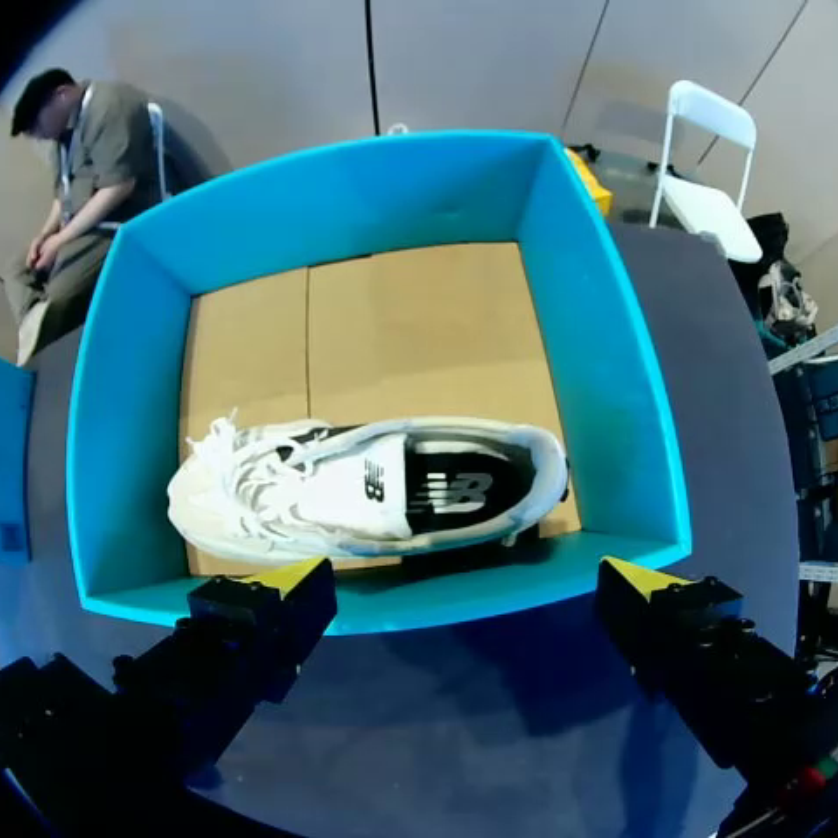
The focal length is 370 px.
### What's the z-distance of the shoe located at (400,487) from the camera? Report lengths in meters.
Somewhere near 0.176m.

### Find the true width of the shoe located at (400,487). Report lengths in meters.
Best guess: 0.068m.

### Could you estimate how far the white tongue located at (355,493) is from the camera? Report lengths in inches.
The camera is 7.1in from the white tongue located at (355,493).

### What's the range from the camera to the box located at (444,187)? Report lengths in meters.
The camera is 0.254m from the box located at (444,187).

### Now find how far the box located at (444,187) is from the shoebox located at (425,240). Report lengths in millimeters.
Straight line: 69mm.

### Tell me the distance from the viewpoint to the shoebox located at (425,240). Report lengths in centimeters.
Somewhere near 31.8cm.

